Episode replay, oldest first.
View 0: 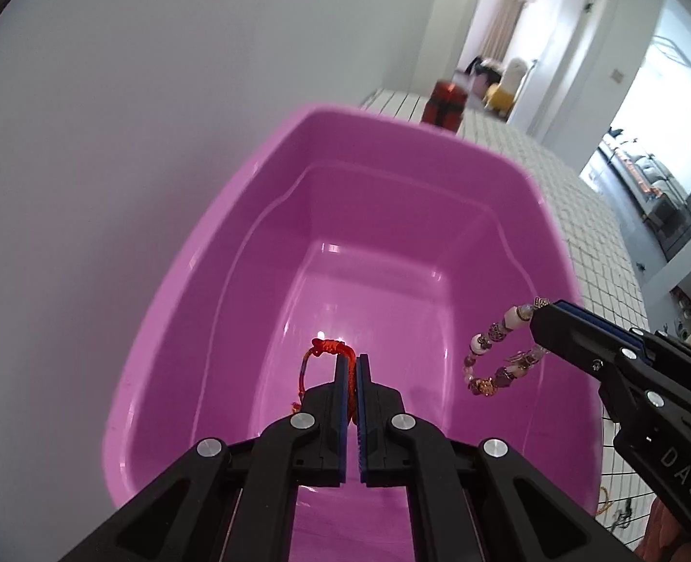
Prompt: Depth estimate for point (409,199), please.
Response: Around 32.1 centimetres.

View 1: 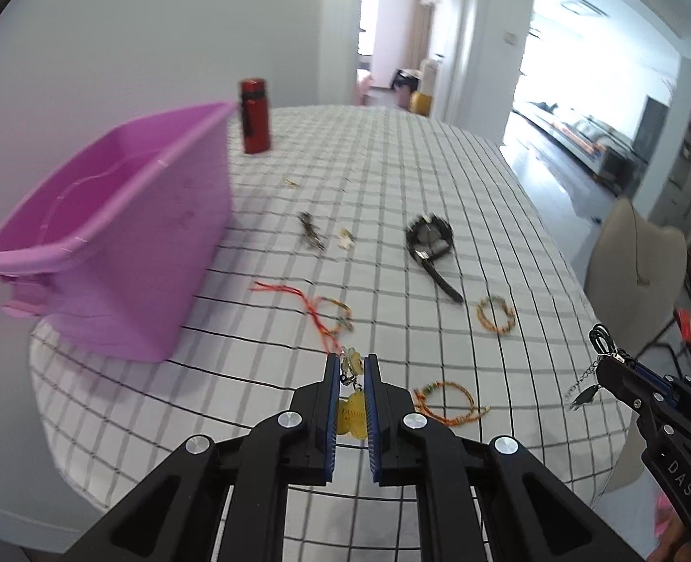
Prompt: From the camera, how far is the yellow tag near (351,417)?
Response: Around 10.5 centimetres.

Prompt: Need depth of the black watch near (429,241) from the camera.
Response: Around 41.9 centimetres.

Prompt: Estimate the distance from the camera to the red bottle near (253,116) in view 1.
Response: Around 57.9 centimetres.

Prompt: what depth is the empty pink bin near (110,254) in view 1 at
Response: Around 16.4 centimetres.

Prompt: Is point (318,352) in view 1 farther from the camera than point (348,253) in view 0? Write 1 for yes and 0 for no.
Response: 0

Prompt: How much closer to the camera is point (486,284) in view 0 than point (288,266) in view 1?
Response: 9.7 centimetres.

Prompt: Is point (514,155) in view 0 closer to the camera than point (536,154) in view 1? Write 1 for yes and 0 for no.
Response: 1

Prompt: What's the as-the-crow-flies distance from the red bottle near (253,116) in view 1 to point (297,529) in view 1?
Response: Around 72.3 centimetres.

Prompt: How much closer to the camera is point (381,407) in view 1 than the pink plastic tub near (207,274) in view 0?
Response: 6.6 centimetres.

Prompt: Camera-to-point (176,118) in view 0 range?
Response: Around 17.0 centimetres.

